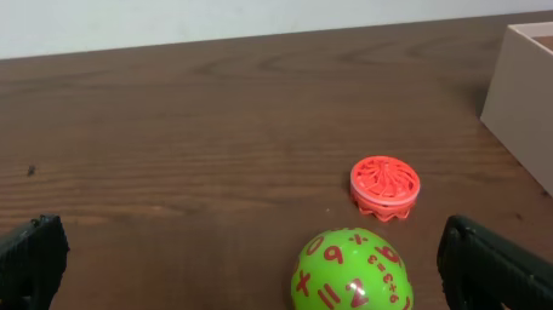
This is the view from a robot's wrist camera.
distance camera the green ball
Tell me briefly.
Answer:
Maybe 0.197 meters.
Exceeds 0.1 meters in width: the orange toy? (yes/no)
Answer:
no
